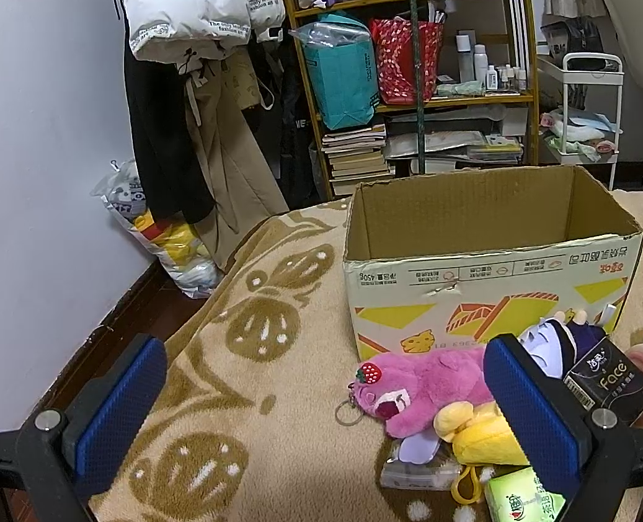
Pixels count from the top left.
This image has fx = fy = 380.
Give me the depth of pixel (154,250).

43.5 inches

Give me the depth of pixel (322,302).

16.8 inches

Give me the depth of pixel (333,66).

36.1 inches

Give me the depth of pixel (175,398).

13.9 inches

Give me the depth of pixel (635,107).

40.0 inches

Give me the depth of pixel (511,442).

7.5 inches

